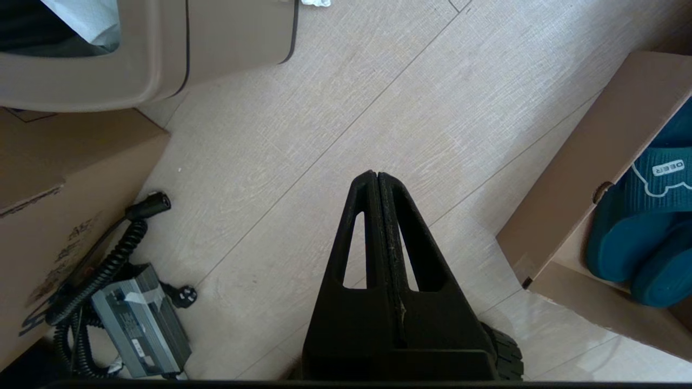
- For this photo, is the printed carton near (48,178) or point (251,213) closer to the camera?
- the printed carton near (48,178)
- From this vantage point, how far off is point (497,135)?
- approx. 497 mm
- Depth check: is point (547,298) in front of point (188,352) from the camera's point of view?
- yes
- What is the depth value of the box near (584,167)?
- approx. 425 mm
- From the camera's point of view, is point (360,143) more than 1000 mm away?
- no
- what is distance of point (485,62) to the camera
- approx. 460 mm
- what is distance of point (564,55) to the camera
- approx. 444 mm
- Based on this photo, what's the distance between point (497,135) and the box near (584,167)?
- approx. 118 mm
